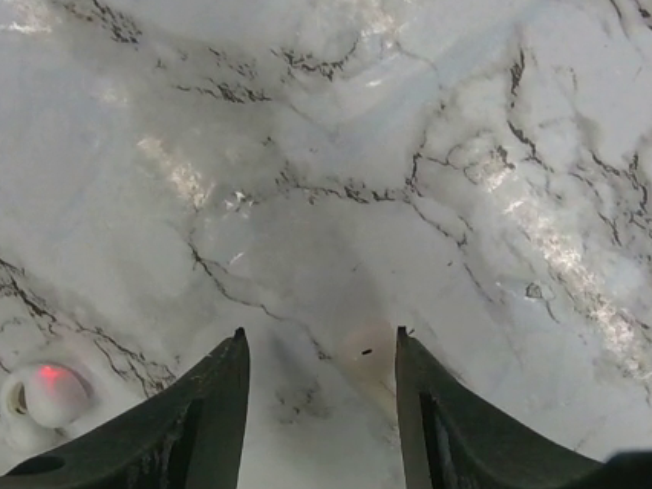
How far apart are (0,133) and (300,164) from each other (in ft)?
0.26

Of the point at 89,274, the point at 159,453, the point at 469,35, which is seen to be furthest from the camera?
the point at 89,274

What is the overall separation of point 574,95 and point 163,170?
10.8cm

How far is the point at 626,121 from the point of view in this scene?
0.15m

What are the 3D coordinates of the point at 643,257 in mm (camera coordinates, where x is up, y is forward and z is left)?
(-3, 157, -85)

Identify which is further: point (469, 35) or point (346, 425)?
point (346, 425)

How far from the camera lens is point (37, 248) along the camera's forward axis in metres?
0.17

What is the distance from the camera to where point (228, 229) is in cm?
16.4

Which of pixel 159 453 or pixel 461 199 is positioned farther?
pixel 461 199

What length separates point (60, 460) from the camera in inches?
2.99

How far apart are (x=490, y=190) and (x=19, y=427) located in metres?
0.15

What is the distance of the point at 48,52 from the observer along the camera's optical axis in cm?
15.7

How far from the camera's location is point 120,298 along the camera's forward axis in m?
0.17

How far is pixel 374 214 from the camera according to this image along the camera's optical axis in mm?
160

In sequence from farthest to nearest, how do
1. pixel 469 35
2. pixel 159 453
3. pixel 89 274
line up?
pixel 89 274, pixel 469 35, pixel 159 453

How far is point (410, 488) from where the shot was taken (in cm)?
12.1

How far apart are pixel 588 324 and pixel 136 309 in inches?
4.96

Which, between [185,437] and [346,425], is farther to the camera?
[346,425]

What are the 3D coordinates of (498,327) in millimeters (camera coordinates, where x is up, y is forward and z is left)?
(-23, 164, -48)

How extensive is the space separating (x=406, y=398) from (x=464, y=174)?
6.2 centimetres

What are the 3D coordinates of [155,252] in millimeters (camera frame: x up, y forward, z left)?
(-2, 166, 47)

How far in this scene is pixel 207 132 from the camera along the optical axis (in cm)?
15.8

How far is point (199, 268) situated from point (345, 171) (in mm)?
48
